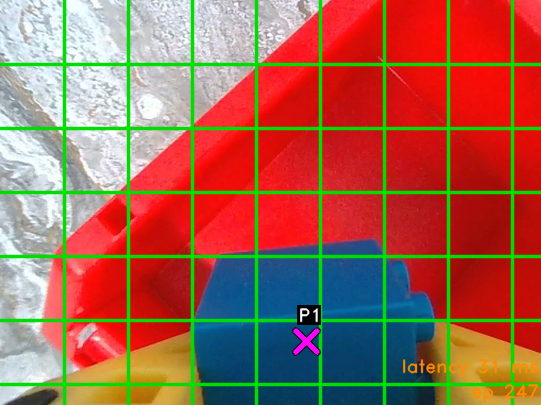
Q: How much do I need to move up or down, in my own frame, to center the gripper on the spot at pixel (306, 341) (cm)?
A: 1.6cm up.
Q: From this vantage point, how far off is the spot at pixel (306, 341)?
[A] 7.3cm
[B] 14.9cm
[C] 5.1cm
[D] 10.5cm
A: [A]
